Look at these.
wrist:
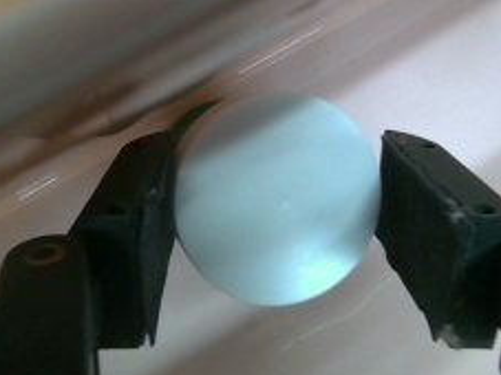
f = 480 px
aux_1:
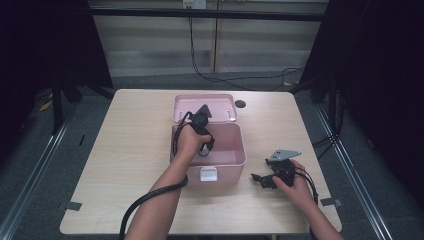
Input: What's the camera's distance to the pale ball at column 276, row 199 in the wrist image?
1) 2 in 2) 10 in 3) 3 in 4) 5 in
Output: 3)
